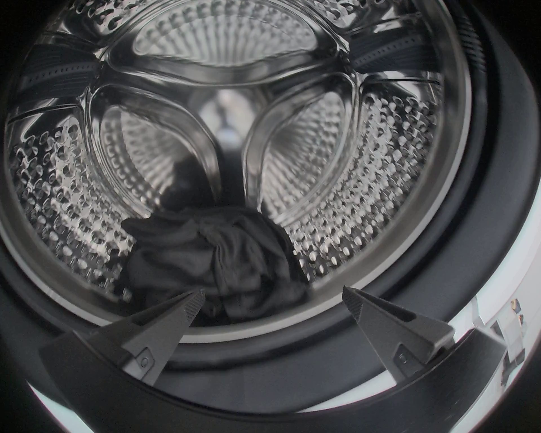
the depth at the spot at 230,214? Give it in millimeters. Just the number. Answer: 181
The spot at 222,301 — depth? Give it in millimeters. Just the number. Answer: 113
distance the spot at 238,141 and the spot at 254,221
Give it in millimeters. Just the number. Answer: 118
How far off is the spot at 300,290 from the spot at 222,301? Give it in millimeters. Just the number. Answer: 73
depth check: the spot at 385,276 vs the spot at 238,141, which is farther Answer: spot at 238,141
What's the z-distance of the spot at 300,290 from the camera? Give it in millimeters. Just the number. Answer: 131
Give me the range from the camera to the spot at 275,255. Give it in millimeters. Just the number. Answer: 151
